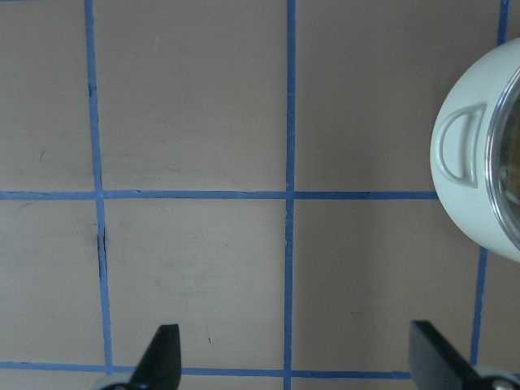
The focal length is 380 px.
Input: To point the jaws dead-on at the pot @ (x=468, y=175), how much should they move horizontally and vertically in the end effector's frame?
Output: right: 17.1 cm / up: 5.8 cm
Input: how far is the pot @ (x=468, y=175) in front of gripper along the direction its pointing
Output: 18.1 cm
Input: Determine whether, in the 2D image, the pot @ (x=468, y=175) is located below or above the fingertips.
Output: above
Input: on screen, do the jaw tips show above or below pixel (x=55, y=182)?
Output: below
